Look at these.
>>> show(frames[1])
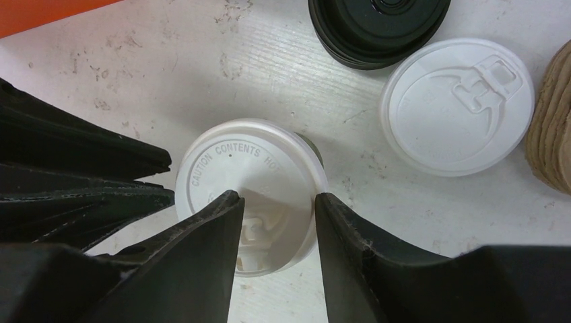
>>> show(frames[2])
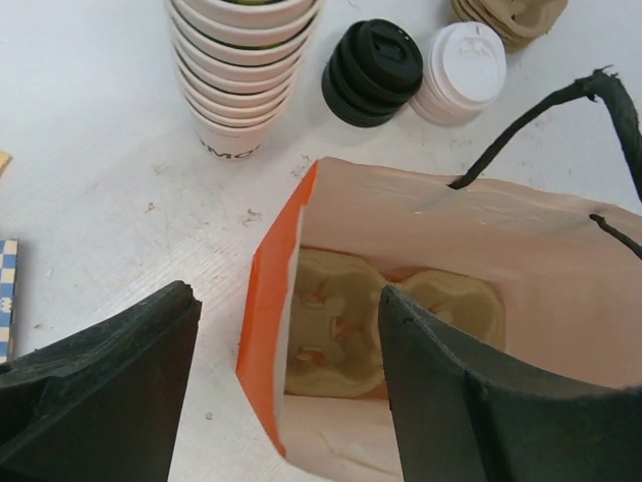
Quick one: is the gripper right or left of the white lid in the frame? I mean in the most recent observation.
left

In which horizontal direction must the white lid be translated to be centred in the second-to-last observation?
left

